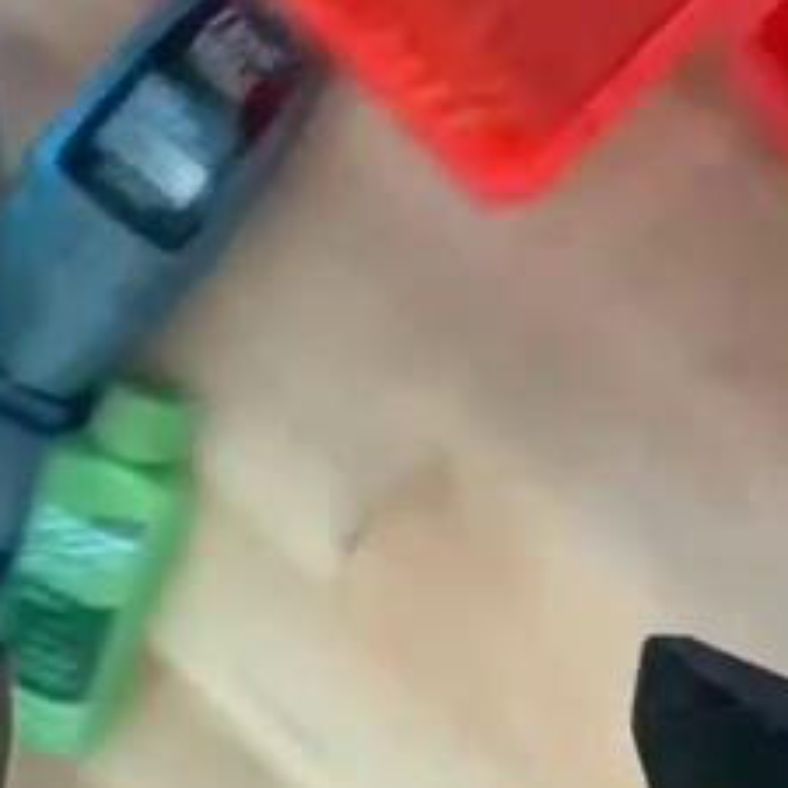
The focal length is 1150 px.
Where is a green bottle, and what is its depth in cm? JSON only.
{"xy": [117, 499], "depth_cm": 27.1}
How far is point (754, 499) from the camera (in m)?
0.236
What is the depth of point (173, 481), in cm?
27.6
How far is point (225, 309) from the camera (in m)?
0.272
